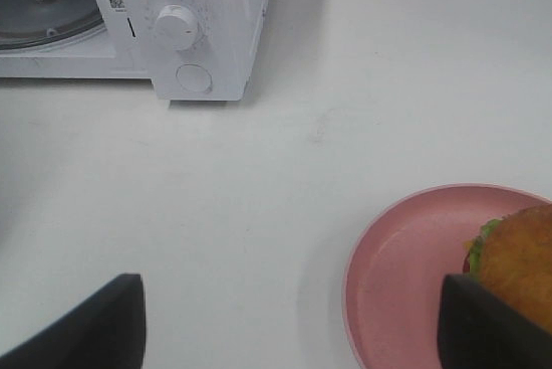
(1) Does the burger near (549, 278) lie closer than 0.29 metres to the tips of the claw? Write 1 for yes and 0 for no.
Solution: 1
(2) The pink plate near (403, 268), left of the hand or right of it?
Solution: Right.
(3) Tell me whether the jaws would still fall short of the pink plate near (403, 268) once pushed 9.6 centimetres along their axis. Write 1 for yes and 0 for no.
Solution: 1
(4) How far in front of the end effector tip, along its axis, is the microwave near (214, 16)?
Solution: Approx. 0.379 metres.
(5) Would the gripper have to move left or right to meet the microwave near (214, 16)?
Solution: Left.
